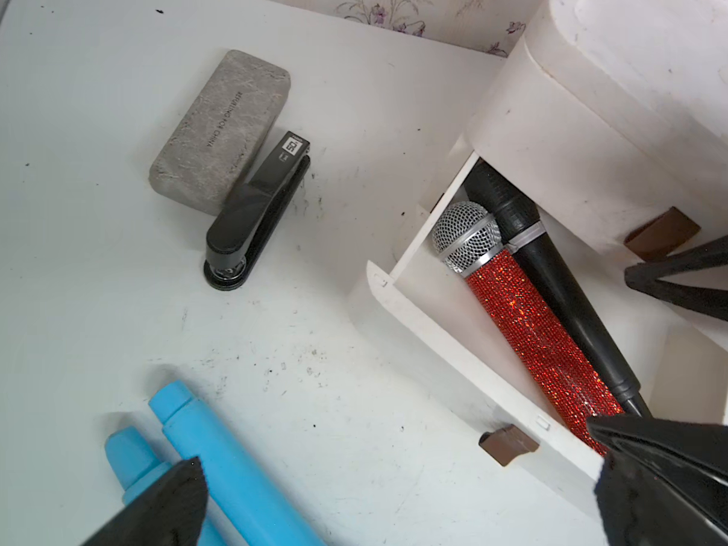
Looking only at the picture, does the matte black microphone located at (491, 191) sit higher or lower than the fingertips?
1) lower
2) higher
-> 2
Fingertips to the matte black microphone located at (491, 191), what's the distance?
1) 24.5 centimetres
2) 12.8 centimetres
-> 1
